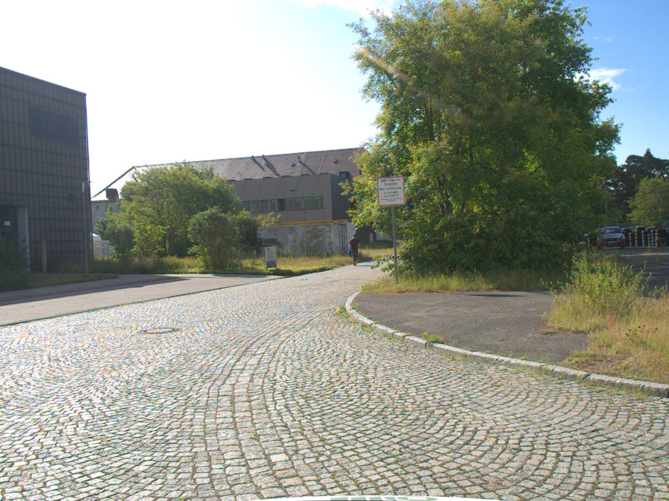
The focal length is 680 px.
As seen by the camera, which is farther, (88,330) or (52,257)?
(52,257)

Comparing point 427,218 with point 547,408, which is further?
point 427,218

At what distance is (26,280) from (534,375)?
22544mm

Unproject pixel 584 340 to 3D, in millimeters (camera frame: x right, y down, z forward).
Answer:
(3171, 1091, 8497)

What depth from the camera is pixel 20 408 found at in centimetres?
682

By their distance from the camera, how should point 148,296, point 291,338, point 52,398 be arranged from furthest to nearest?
point 148,296 > point 291,338 > point 52,398

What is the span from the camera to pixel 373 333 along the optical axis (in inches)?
431

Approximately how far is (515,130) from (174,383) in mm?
14621

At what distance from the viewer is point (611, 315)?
31.3 ft

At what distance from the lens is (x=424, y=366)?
26.5ft

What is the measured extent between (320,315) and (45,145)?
2914 centimetres

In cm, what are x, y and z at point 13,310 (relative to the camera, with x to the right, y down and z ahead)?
(-849, 151, 1802)

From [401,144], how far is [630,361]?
48.9 feet

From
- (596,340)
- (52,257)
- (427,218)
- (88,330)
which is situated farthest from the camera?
(52,257)

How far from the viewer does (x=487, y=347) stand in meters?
8.59

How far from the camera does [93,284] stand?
89.4 feet

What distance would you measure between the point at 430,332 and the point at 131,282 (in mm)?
20900

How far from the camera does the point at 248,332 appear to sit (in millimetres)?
12002

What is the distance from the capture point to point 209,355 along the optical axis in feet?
31.4

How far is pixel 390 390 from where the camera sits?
6.84 m

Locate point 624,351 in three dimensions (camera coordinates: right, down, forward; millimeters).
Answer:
(3247, 1078, 7497)

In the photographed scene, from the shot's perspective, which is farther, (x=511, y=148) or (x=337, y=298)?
(x=511, y=148)

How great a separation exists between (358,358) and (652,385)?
3690 mm
